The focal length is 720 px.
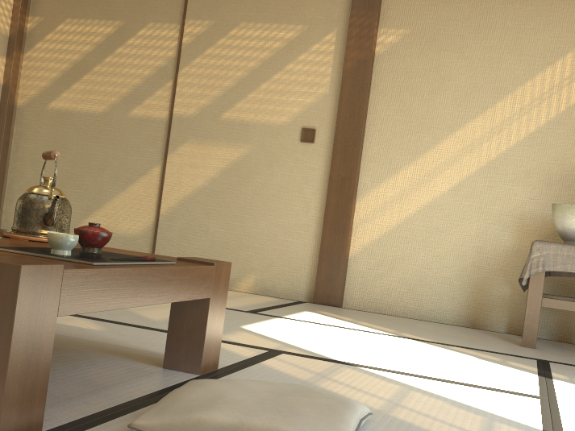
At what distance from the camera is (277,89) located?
201 inches

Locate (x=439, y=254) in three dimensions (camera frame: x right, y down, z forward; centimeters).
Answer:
(100, 25, 465)

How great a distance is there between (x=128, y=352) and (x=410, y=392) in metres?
0.95

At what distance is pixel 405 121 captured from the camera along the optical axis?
15.7 feet

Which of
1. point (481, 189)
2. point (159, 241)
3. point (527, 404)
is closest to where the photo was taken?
point (527, 404)

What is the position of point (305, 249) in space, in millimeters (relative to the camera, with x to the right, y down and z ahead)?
(124, 235, 4958)

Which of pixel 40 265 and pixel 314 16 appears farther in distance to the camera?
pixel 314 16

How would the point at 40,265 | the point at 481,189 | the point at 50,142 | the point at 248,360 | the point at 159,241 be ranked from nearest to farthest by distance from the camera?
the point at 40,265 < the point at 248,360 < the point at 481,189 < the point at 159,241 < the point at 50,142

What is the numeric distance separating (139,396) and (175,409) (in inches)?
13.4

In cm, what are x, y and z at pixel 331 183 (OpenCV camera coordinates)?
(30, -22, 484)

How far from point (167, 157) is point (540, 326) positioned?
113 inches

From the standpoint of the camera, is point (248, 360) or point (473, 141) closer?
point (248, 360)

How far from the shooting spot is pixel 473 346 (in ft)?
11.9

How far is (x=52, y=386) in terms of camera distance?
1.89m

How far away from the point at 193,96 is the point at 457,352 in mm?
2895

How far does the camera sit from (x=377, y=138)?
4.83m

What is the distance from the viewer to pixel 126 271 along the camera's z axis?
1.75 meters

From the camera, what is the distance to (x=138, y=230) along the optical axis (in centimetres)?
541

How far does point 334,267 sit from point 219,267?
261cm

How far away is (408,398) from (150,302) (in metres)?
0.88

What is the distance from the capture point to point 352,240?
15.9ft

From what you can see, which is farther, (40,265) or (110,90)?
(110,90)

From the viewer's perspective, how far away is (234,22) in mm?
5231
